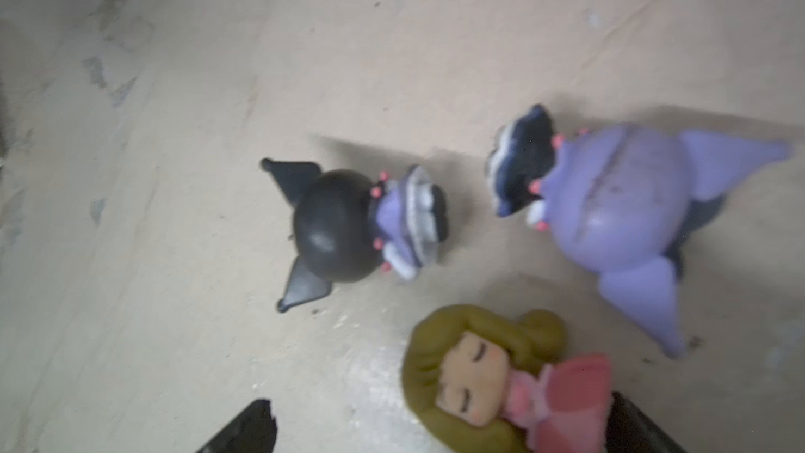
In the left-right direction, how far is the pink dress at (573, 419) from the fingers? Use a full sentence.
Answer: Centering the tool tip on the pink dress at (573, 419) calls for a sideways translation of 3.1 centimetres right.
